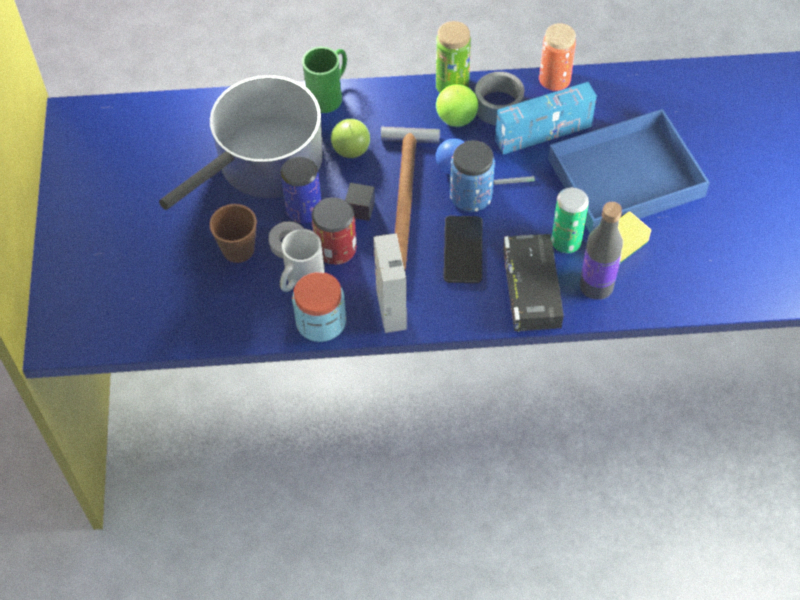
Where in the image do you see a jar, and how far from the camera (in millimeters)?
(452, 55), 2493 millimeters

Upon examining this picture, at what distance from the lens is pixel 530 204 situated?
97.08 inches

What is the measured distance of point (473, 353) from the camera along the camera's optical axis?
309.1 cm

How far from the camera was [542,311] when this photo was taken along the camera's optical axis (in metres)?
2.295

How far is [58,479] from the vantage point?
9.636 ft

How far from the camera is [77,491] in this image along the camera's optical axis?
2702 mm

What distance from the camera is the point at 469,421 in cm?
299.9

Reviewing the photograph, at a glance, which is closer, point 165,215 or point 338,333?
point 338,333

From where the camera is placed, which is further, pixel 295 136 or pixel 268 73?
pixel 268 73

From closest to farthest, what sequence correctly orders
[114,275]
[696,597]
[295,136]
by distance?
[114,275] < [295,136] < [696,597]

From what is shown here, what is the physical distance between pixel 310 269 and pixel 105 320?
37.3 centimetres

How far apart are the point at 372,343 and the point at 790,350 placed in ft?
4.014

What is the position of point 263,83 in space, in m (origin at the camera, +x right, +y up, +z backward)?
(-0.255, 0.405, -2.499)

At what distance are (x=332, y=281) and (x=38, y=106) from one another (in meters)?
0.719

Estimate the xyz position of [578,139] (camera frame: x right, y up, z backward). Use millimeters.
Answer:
(334, 300, -2497)

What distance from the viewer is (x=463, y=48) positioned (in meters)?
2.489

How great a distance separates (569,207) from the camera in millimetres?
2297

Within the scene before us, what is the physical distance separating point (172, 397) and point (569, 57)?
1195mm
